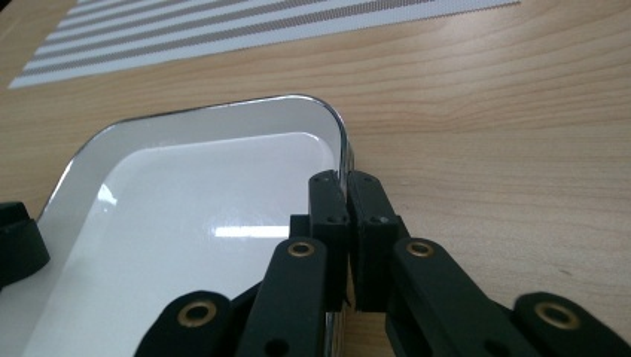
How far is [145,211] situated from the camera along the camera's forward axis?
17.6 cm

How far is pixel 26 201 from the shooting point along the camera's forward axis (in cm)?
22.1

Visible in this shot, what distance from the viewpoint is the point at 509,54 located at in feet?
0.518

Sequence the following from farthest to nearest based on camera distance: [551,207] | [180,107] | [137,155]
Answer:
[180,107] → [137,155] → [551,207]

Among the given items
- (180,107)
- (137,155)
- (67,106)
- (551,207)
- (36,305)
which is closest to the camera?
(551,207)

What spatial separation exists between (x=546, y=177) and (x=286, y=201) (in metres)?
0.106

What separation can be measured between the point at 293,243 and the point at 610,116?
140 millimetres

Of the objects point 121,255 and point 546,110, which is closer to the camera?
point 546,110

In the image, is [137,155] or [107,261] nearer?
[107,261]

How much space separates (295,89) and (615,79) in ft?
0.490

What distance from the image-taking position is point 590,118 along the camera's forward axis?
130 millimetres

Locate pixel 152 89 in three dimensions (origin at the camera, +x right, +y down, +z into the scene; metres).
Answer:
(-0.122, -0.066, 0.241)

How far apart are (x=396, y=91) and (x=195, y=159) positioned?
0.381 feet

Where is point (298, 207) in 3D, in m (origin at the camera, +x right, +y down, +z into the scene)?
(-0.007, 0.013, 0.144)

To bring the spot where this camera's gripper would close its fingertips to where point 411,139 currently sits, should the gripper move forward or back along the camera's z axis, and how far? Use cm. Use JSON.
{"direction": "forward", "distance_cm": 3.9}

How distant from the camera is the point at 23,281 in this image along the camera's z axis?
6.41 inches

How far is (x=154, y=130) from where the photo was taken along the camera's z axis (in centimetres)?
18.5

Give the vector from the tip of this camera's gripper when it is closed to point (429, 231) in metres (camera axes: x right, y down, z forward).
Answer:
(0.036, 0.014, 0.015)

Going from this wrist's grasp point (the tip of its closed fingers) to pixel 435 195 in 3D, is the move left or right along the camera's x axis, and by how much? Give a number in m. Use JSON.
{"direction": "right", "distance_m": 0.041}

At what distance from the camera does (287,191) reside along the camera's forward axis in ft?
0.501

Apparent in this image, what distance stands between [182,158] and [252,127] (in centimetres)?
4.8

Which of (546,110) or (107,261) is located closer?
(546,110)

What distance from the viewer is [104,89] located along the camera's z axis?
0.263 m

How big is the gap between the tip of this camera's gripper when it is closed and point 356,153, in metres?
0.049

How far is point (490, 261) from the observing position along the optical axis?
11.6 centimetres

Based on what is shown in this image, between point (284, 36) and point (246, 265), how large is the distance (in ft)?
0.527

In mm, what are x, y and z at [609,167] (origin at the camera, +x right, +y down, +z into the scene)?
(109, -4, 119)
